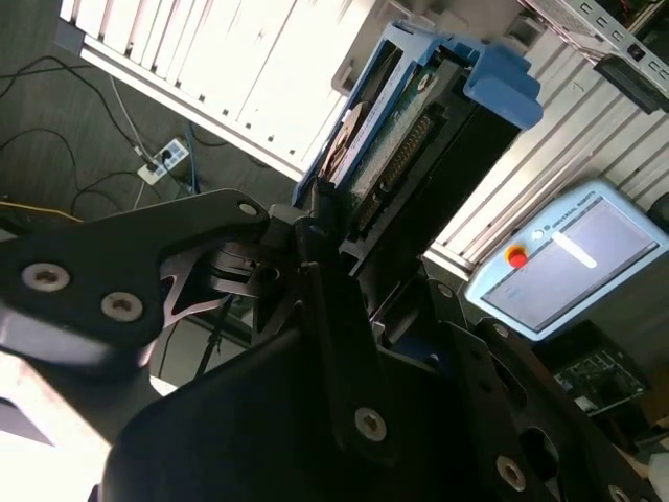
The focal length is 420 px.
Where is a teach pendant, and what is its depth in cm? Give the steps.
Position in the image: (564, 261)
Endpoints: (488, 313), (635, 208)
Size in pixels = sqrt((635 - 488)^2 + (313 - 208)^2) = 181 px
Actual size: about 29.9 cm
Distance = focal length * actual size / size in pixels = 420 * 29.9 / 181 = 69.4 cm
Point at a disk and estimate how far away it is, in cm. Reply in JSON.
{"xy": [401, 136], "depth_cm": 12.0}
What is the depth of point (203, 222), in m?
0.10
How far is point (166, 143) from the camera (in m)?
1.56
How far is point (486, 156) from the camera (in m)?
0.11
